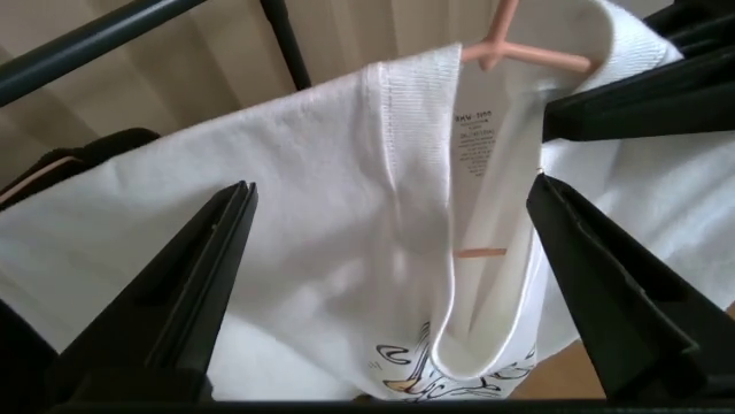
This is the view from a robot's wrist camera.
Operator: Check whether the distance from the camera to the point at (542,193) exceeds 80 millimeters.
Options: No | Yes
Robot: Yes
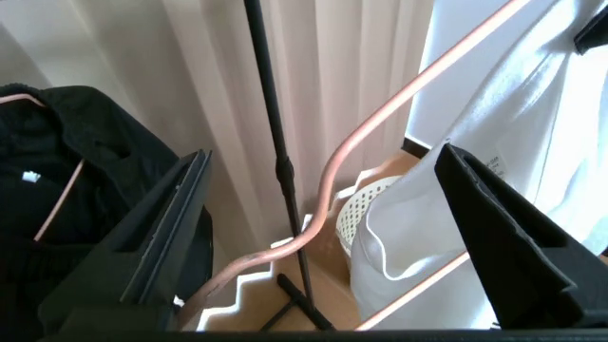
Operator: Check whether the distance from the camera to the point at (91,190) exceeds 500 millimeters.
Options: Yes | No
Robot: No
